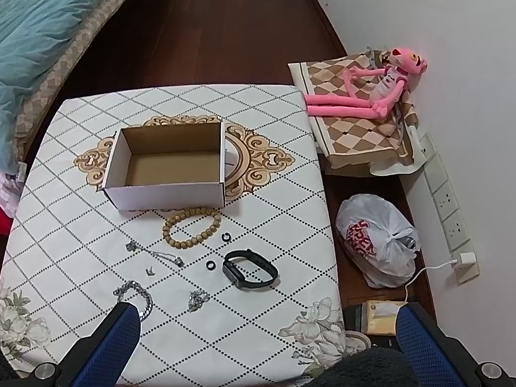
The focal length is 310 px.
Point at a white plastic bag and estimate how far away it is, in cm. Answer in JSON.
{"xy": [379, 237], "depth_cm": 77.6}
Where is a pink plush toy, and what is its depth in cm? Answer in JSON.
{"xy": [403, 62], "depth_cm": 76.5}
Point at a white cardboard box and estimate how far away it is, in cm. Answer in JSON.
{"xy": [164, 165], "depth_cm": 50.6}
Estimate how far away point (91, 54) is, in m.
1.377
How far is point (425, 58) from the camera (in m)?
0.748
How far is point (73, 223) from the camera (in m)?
0.443
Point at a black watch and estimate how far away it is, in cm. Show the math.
Pixel: (233, 273)
Endpoints: (230, 251), (266, 287)
Apparent span = √((266 − 230)² + (287 − 251)²) = 51 px
Physical span ≈ 7.1 cm
Distance = focal length × physical span ÷ apparent span = 310 × 7.1 ÷ 51 = 43.2 cm
